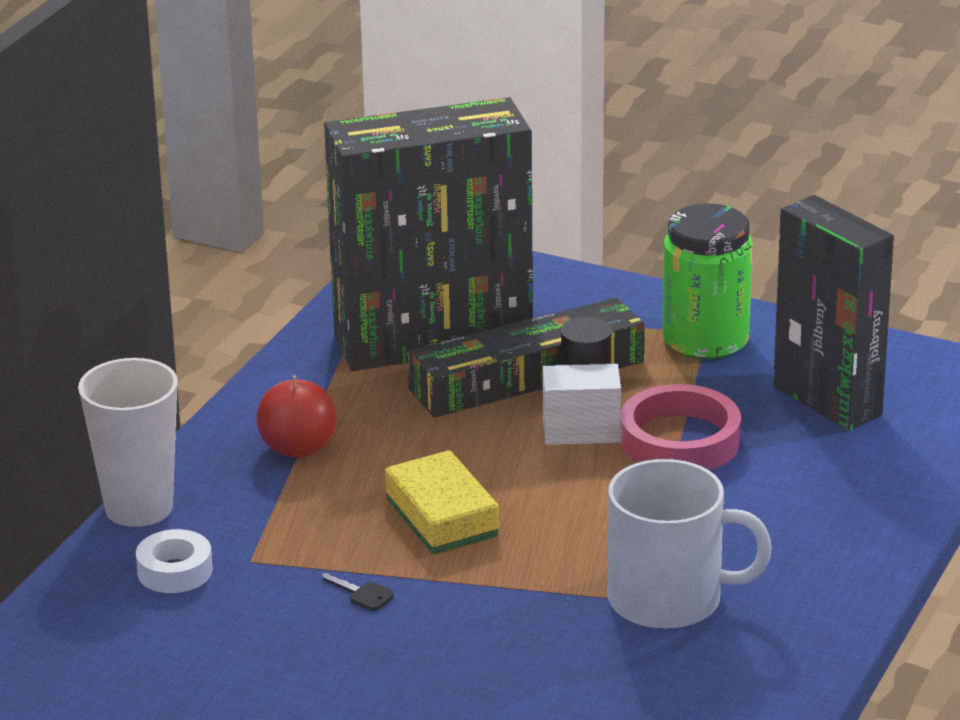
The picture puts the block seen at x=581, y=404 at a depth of 2.41 metres.
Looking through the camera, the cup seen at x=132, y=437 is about 2.29 metres away.
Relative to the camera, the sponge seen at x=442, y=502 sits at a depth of 2.31 metres.
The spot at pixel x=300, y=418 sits 2.39 metres from the camera.
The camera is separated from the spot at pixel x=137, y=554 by 2.28 metres.
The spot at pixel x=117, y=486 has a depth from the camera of 2.32 metres.
